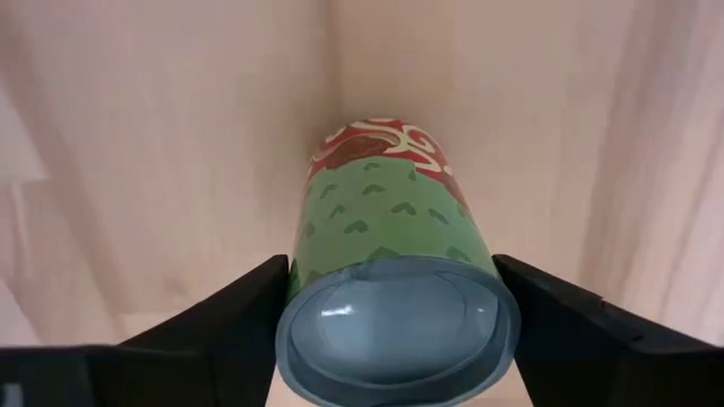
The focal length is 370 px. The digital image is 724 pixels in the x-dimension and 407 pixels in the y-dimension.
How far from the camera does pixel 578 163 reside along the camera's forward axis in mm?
162

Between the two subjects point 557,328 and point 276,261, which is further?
point 276,261

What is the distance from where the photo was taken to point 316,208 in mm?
103

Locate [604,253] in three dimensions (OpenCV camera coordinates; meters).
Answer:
(0.122, 0.023, 0.180)

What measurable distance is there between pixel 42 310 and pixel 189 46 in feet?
0.543

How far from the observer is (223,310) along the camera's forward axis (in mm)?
71

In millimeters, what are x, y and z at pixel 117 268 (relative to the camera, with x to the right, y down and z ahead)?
(-122, 31, 185)

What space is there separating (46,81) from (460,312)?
18.1 centimetres

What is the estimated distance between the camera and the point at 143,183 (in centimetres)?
16.7

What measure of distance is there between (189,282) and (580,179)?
0.640ft

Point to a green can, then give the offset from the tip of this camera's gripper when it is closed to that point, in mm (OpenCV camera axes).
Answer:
(389,244), offset (-4, -10, -31)

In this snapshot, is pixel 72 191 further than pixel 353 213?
Yes

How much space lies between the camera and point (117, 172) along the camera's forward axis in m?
0.165

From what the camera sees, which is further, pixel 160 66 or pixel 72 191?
pixel 72 191

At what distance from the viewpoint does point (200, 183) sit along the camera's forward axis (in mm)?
167

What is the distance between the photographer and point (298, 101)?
0.499ft

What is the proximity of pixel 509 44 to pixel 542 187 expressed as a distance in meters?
0.064

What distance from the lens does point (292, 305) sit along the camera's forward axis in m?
0.081
